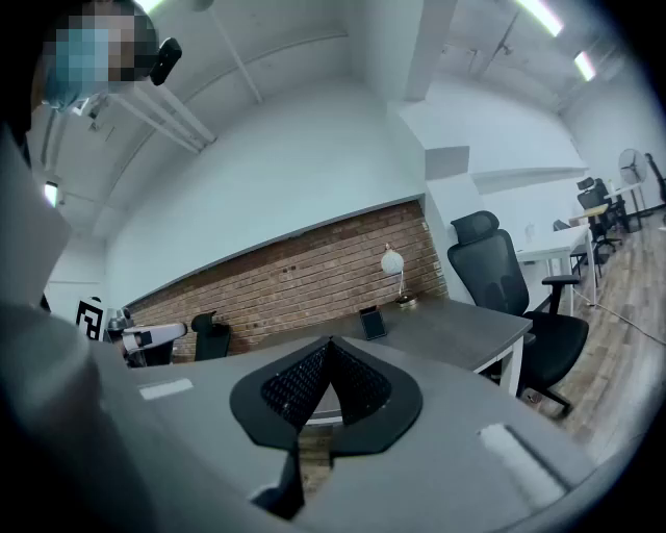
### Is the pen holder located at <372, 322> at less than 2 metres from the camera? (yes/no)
yes

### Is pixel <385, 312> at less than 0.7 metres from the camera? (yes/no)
no

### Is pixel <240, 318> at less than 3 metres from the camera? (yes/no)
yes

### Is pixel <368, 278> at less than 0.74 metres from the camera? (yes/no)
no

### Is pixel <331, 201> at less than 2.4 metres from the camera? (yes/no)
yes

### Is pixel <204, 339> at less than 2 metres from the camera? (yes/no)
yes

